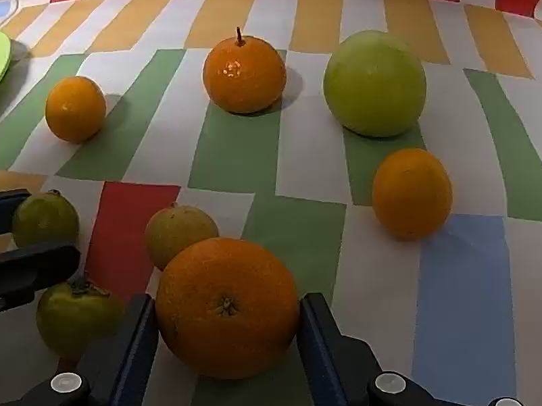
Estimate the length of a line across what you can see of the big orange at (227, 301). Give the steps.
Actual size ≈ 3.8 cm
Opposite edges: (217, 377), (237, 239)
Size in the image = sqrt((237 - 217)^2 + (377 - 239)^2) = 139 px
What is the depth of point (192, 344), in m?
0.102
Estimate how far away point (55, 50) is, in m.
0.285
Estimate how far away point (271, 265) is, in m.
0.110
